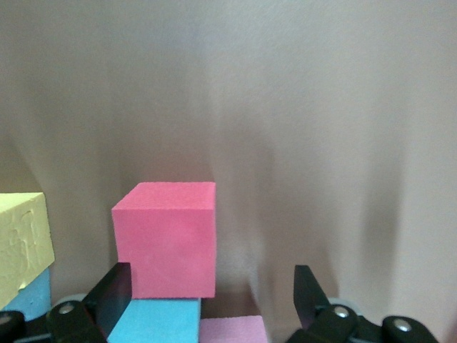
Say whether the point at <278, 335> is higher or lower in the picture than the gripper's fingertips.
Lower.
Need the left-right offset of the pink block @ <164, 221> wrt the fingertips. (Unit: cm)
Left by 2.8 centimetres.
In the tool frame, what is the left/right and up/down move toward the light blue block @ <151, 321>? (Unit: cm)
Left by 3.9 centimetres / down by 2.9 centimetres.
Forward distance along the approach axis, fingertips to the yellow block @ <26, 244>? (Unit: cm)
2.9 centimetres.
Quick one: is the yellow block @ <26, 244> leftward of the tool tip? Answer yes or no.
Yes.
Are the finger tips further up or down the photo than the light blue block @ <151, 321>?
Up.
